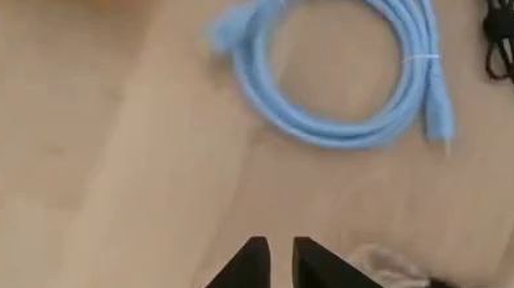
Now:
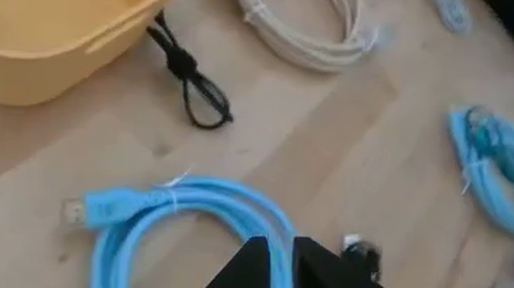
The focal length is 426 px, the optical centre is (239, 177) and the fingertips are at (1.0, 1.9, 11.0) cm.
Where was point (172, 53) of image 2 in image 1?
out of view
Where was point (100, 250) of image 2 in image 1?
[240, 68]
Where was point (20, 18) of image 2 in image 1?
out of view
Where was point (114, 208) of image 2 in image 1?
[229, 29]
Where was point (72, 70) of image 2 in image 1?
out of view
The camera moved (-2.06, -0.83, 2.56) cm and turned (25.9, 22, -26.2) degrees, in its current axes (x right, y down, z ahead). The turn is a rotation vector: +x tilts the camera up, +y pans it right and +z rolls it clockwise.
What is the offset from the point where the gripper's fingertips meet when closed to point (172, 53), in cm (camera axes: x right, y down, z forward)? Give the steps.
Match in image 1: out of view, so can't triangulate
Estimated depth ≈ 28.6 cm
Right of the camera = (x - centre x) · depth / focal length = (172 - 239) · 28.6 / 426 = -4.5 cm
Down from the camera = (y - centre y) · depth / focal length = (53 - 177) · 28.6 / 426 = -8.3 cm
Offset = (right, down, depth) - fingertips = (-4.5, -8.3, 28.6) - (1.0, 1.9, 11.0) = (-5.5, -10.2, 17.6) cm
Between the fingers? no
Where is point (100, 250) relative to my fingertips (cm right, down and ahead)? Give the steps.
Match in image 1: (240, 68)
Lens distortion: small
Corrected for the turn = (240, 68) rotated by (-25.9, -22, 26.2) degrees = (79, 232)
Disparity in x = 79 - 100 = -21 px
Pixels from centre = 79 - 239 = -160 px
Depth = (focal length · move right - pixels from centre · move ahead) / disparity = (426 · (-2.06) - (-160) · 2.56) / (-21) = (-877.56 - (-409.6)) / (-21) = -467.96 / (-21) = 22.3 cm
Right of the camera = (x - centre x) · depth / focal length = (100 - 239) · 22.3 / 426 = -7.3 cm
Down from the camera = (y - centre y) · depth / focal length = (250 - 177) · 22.3 / 426 = 3.8 cm
Offset = (right, down, depth) - fingertips = (-7.3, 3.8, 22.3) - (1.0, 1.9, 11.0) = (-8.3, 1.9, 11.3) cm
Between the fingers? no
